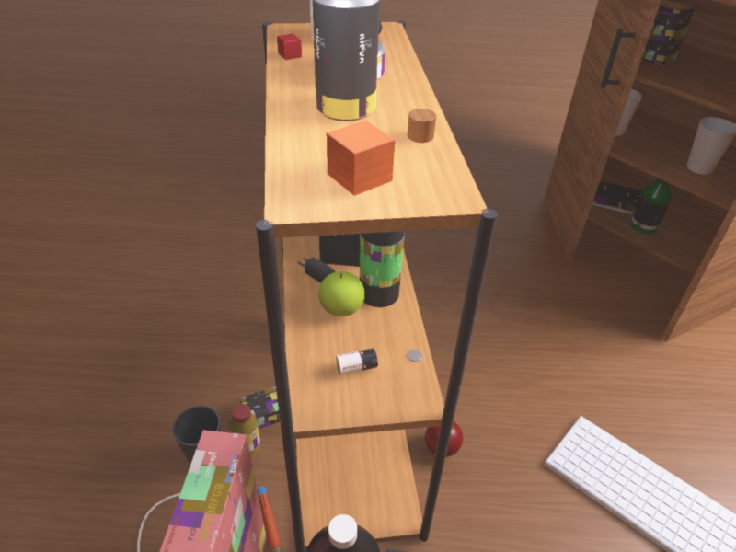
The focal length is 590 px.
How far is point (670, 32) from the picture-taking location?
132.2cm

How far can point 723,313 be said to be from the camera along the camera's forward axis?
4.350ft

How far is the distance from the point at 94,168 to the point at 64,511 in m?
1.06

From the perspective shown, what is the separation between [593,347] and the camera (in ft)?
4.09

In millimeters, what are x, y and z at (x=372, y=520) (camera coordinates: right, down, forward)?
(7, 388, 940)

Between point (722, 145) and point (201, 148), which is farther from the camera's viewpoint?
point (201, 148)

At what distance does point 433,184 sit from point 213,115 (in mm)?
1592

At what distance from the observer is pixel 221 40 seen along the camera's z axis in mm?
2458

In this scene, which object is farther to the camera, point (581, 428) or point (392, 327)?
point (581, 428)

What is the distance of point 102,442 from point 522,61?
2.07 m

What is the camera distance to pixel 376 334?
2.696 ft

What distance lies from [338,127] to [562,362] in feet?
2.63

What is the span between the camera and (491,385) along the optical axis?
1.16 m

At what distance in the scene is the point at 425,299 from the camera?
1.34 metres

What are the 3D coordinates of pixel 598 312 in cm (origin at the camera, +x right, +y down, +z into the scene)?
(51.5, 8.1, 132.5)

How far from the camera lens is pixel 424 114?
0.60 metres

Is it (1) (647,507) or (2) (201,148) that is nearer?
(1) (647,507)
